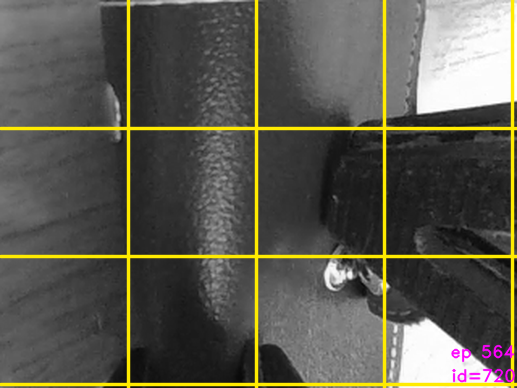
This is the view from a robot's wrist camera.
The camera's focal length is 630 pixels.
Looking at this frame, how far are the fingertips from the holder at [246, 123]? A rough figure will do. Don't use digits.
two inches

